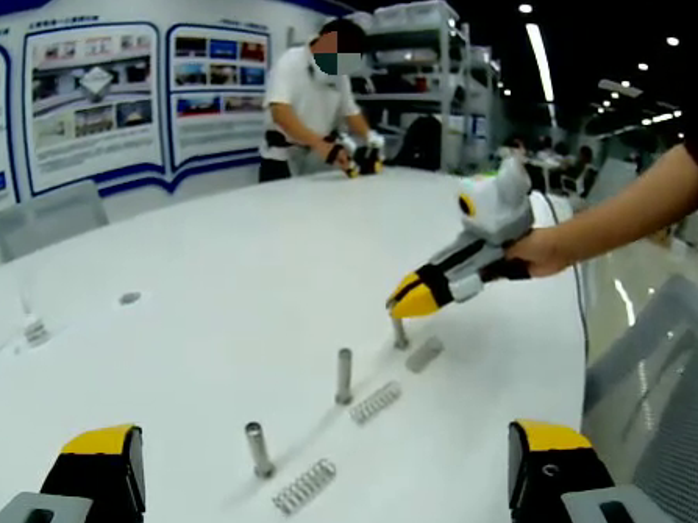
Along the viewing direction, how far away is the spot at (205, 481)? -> 0.19 m
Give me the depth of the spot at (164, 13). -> 1.52 m
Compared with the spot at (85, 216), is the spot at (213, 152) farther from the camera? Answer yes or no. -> Yes
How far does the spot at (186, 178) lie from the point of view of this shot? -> 2.15 m
